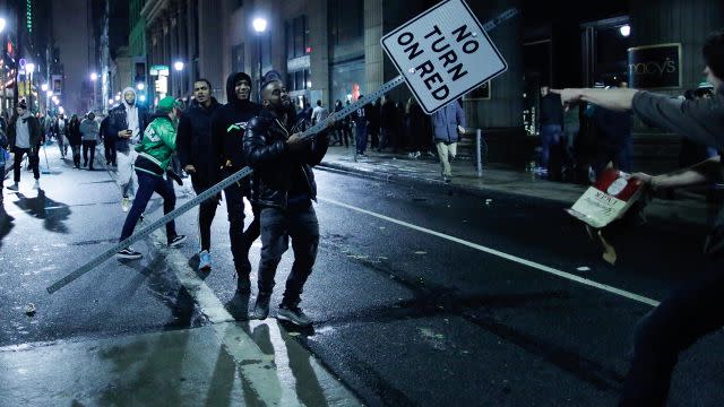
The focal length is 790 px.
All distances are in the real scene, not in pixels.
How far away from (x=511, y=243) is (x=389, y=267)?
2073 mm

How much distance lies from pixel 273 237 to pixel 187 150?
8.71 ft

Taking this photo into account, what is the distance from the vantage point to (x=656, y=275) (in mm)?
7598

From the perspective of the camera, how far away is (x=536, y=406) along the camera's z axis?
4270mm

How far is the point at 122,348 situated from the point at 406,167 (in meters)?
15.6

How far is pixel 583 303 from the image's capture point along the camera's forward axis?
6.51m

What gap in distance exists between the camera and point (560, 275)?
7656 mm

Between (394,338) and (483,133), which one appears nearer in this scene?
(394,338)

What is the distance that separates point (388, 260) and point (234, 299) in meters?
2.25

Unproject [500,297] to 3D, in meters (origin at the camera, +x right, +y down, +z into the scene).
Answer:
(1.17, 0.80, 6.72)

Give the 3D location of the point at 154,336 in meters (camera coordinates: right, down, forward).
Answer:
(-1.46, 0.93, 5.58)

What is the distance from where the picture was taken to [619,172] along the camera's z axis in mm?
3561

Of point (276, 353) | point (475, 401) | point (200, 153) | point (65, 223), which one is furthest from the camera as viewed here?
point (65, 223)

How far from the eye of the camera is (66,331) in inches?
230

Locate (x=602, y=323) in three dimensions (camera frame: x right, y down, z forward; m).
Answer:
(1.78, 0.89, 5.88)

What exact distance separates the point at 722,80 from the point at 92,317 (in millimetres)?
4944

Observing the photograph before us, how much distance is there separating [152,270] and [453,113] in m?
9.78

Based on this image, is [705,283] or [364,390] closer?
[705,283]

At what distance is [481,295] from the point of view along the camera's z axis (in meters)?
6.82

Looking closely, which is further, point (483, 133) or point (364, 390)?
point (483, 133)

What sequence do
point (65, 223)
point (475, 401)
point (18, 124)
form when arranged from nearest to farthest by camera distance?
1. point (475, 401)
2. point (65, 223)
3. point (18, 124)

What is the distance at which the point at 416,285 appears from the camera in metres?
7.25

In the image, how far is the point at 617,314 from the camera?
20.1 feet
